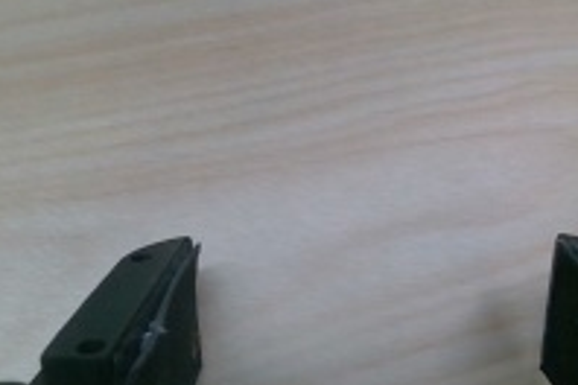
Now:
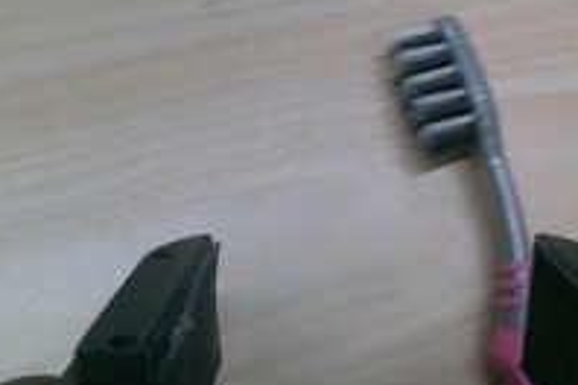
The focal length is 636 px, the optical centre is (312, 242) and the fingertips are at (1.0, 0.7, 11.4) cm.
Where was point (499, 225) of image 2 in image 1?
out of view
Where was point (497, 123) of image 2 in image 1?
out of view
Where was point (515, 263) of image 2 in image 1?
out of view
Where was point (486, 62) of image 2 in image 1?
out of view
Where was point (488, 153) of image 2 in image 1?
out of view
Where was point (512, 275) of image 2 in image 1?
out of view
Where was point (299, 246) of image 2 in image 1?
[527, 197]
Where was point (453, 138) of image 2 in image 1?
out of view
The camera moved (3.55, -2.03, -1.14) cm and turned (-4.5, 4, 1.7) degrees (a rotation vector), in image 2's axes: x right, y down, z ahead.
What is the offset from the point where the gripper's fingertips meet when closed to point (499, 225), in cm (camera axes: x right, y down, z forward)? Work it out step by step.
Same point in image 1: out of view, so can't triangulate
Estimated depth ≈ 13.7 cm
Right of the camera = (x − centre x) × depth / focal length = (499 − 312) × 13.7 / 636 = 4.0 cm
Down from the camera = (y − centre y) × depth / focal length = (225 − 242) × 13.7 / 636 = -0.4 cm
Offset = (right, down, depth) − fingertips = (4.0, -0.4, 13.7) − (1.0, 0.7, 11.4) = (3.0, -1.1, 2.3) cm
Between the fingers? no
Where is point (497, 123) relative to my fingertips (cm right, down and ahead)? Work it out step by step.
Same point in image 1: out of view, so can't triangulate
Estimated depth ≈ 13.5 cm
Right of the camera = (x − centre x) × depth / focal length = (497 − 312) × 13.5 / 636 = 3.9 cm
Down from the camera = (y − centre y) × depth / focal length = (123 − 242) × 13.5 / 636 = -2.5 cm
Offset = (right, down, depth) − fingertips = (3.9, -2.5, 13.5) − (1.0, 0.7, 11.4) = (2.9, -3.2, 2.1) cm
Between the fingers? no
